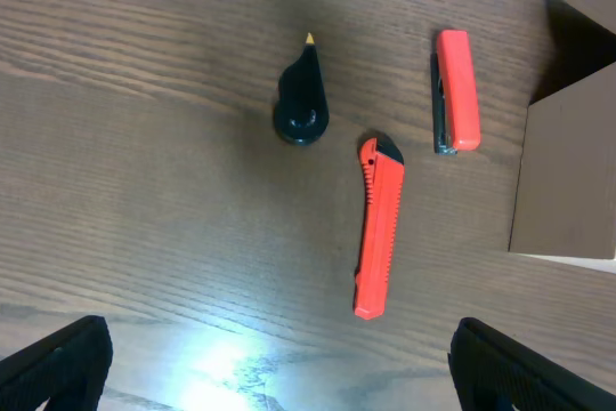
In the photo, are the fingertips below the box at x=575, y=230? yes
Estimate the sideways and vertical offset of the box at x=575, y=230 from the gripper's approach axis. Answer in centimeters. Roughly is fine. 21 to the right, 6 down
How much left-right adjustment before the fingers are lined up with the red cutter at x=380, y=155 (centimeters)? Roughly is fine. 9 to the right
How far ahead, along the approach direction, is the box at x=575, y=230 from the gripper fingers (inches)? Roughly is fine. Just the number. 6
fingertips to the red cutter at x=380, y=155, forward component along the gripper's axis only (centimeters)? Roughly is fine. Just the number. 22
